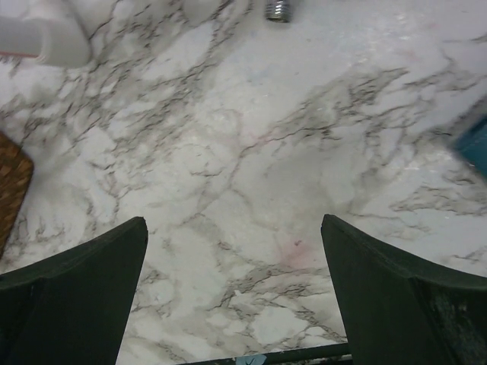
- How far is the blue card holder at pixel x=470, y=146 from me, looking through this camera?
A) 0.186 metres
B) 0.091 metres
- A
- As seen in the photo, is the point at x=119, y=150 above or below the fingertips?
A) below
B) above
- B
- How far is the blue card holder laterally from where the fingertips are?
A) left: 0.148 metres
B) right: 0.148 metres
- B
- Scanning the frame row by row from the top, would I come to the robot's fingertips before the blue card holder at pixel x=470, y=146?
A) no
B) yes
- A
